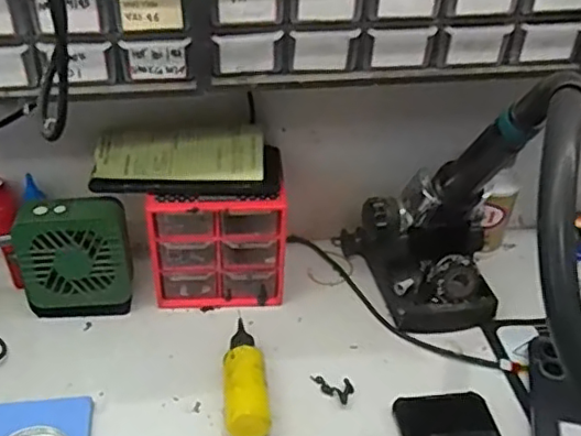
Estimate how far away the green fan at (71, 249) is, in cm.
60.6
